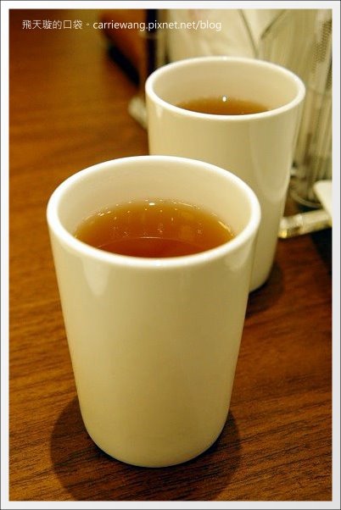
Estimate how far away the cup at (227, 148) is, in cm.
35.0
